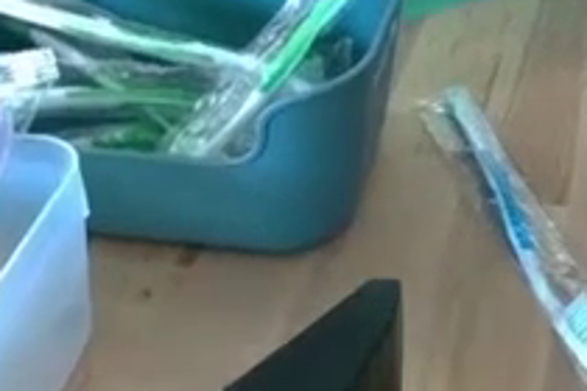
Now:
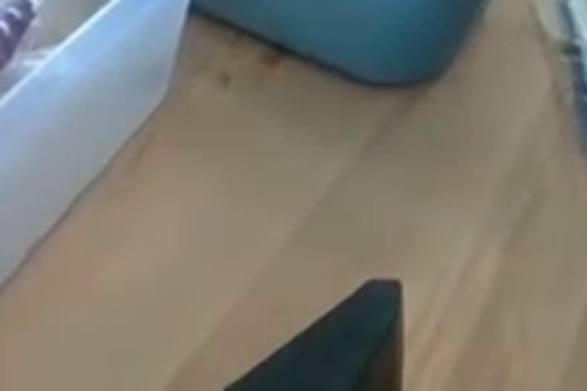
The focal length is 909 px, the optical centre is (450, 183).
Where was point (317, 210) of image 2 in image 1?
out of view
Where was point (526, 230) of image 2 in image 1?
[465, 349]
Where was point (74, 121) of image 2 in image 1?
out of view
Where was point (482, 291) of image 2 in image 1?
out of view
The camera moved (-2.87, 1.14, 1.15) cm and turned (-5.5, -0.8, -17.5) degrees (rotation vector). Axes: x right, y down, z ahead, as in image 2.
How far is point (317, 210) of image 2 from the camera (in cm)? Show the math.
In image 1: out of view, so can't triangulate
Estimated depth ≈ 28.3 cm
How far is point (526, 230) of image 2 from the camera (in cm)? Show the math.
In image 1: (465, 349)
Lens distortion: small
With the camera's turn undone = (465, 349) rotated by (5.5, 0.8, 17.5) degrees = (440, 260)
Shift in x = 440 − 526 = -86 px
Pixels from centre = 440 − 450 = -10 px
Depth = (focal length × move right − pixels from centre × move ahead) / shift = (909 × (-2.87) − (-10) × 1.15) / (-86) = (-2608.83 − (-11.5)) / (-86) = -2597.33 / (-86) = 30.2 cm
